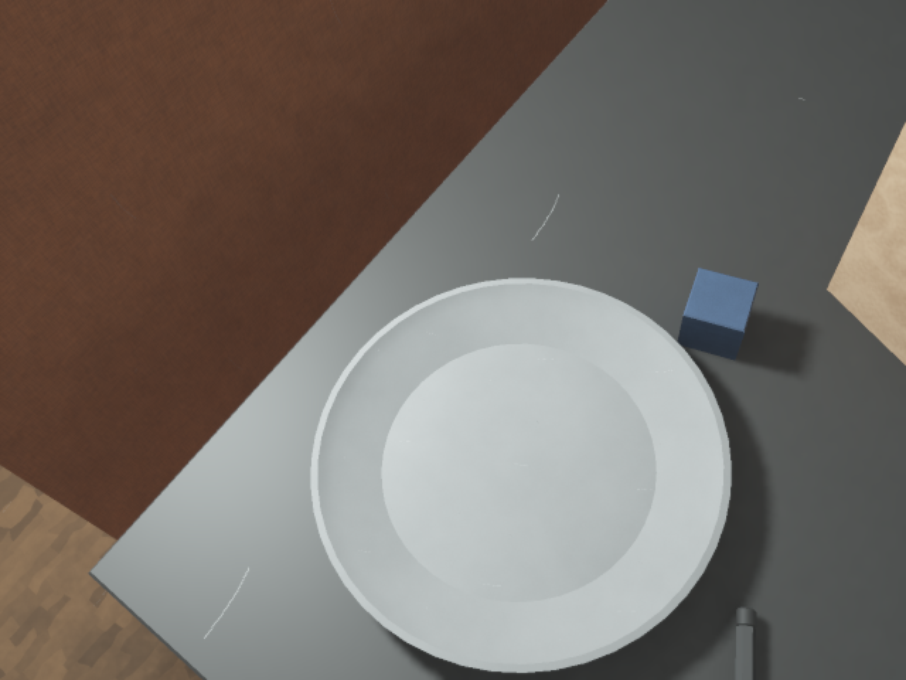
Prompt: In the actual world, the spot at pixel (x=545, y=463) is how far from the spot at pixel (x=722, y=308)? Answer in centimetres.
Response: 13.9cm

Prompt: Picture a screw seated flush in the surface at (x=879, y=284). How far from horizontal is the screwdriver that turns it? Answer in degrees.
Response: 0 deg

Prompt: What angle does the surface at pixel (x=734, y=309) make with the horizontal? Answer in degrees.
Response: 0 deg

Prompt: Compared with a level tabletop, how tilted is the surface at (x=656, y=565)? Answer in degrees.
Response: 25 deg

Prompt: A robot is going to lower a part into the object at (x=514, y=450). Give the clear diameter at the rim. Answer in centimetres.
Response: 23.1cm

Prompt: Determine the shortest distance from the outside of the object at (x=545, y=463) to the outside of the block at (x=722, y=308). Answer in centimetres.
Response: 0.9cm

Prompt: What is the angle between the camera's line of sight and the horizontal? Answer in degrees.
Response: 59 deg

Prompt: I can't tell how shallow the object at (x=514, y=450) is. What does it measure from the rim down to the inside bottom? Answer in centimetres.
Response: 1.7cm

